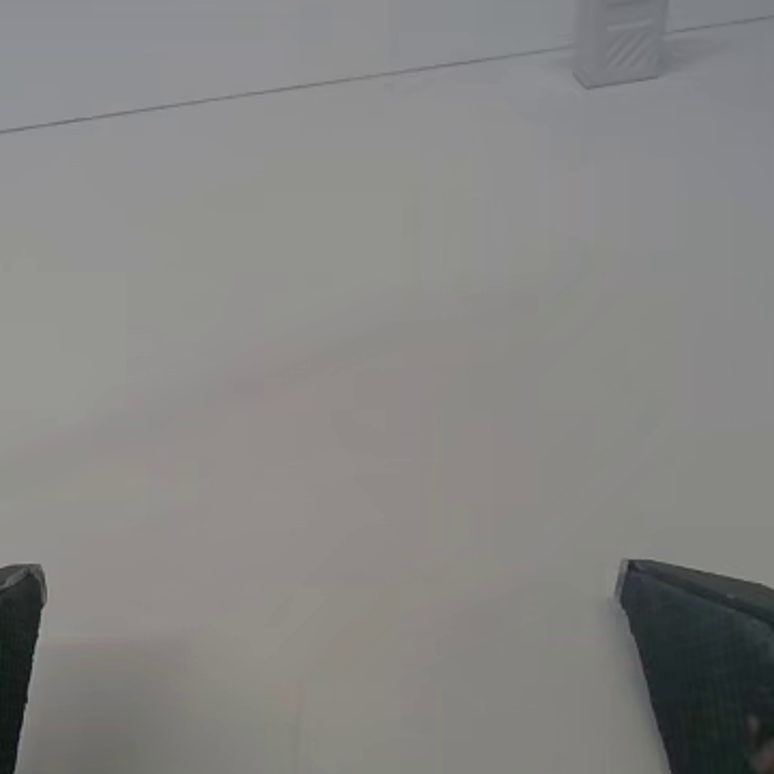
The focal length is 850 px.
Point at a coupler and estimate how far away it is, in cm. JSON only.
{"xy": [622, 37], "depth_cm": 22.1}
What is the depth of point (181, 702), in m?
0.11
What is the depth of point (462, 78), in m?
0.25
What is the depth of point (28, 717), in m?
0.11
